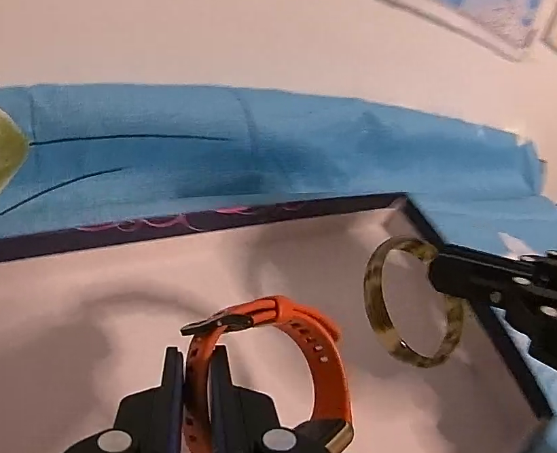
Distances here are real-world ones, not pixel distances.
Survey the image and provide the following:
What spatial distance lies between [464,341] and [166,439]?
0.760 ft

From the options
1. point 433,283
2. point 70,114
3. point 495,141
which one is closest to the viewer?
point 433,283

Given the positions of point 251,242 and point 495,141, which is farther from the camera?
point 495,141

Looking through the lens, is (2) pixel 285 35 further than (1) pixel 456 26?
No

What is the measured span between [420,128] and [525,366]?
0.245m

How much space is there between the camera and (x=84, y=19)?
0.201 metres

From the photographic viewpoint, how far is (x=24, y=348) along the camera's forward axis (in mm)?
145

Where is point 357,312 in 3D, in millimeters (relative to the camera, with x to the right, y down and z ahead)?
(46, 48, 233)

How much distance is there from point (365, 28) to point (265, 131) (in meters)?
0.119

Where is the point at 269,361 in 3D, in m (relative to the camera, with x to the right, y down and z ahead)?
(-0.003, 0.063, 0.190)

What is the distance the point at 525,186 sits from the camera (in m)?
0.534

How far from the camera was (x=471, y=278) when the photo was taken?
0.584 ft

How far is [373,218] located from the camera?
288 millimetres

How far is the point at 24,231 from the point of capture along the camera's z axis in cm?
15.9

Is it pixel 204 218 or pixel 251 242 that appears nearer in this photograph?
pixel 204 218

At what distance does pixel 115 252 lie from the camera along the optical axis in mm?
184

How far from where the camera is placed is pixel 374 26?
29.9 centimetres

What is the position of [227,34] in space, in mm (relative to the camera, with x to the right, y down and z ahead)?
(-29, -126, 253)

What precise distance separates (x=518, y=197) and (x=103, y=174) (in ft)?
1.568

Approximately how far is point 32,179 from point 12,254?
0.297 ft

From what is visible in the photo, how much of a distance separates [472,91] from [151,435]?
1.507 feet

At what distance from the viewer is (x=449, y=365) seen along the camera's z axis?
234mm

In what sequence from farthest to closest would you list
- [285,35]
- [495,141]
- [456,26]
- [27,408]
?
[495,141] → [456,26] → [285,35] → [27,408]
